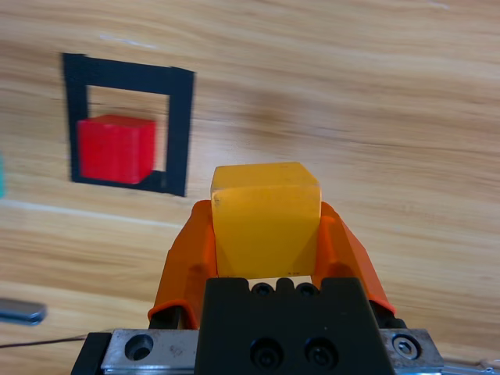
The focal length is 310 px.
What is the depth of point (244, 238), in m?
0.119
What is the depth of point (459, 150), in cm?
24.0
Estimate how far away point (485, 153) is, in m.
0.240
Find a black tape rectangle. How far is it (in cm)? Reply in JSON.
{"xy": [180, 133], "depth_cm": 24.5}
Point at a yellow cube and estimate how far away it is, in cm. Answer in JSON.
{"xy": [265, 212], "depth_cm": 11.5}
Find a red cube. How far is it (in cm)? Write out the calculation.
Position in the image: (114, 148)
Edge pixels: (79, 149), (156, 149)
Apparent size = 156 - 79 = 77 px
Actual size ≈ 5.6 cm
Distance from the camera = focal length * actual size / apparent size = 310 * 5.6 / 77 = 22.5 cm
